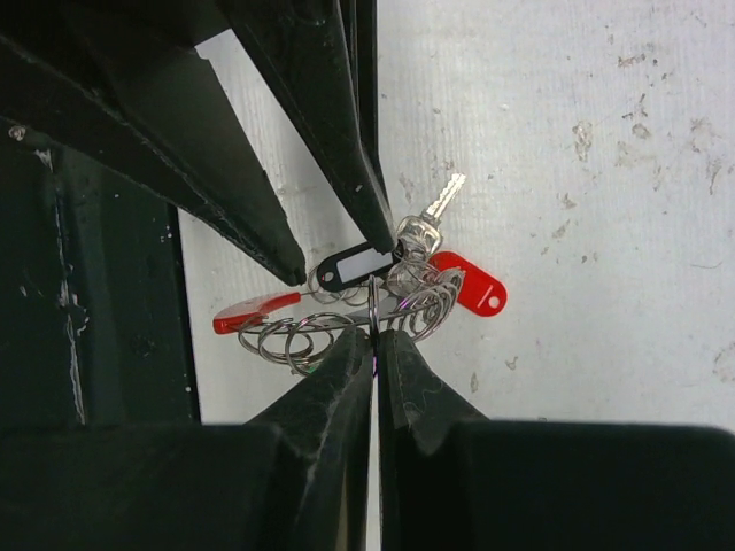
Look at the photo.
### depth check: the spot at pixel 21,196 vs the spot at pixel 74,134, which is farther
the spot at pixel 21,196

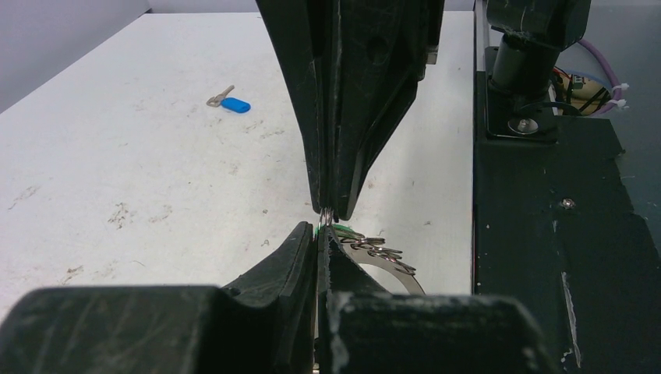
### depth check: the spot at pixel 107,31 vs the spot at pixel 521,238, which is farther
the spot at pixel 107,31

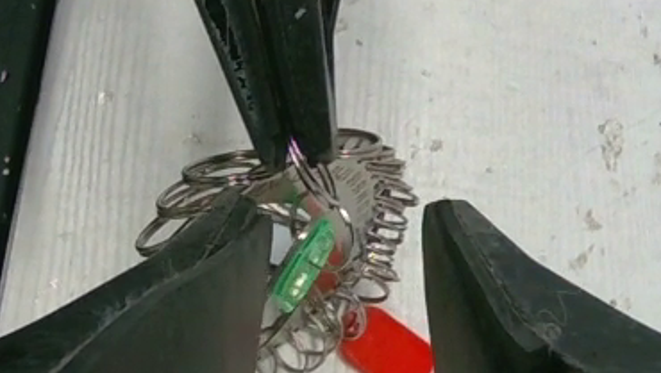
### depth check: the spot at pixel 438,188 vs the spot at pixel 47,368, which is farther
the spot at pixel 438,188

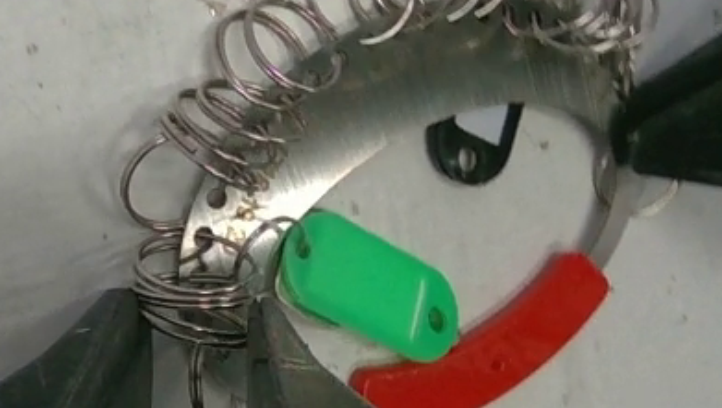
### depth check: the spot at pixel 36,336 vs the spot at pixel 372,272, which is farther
the spot at pixel 372,272

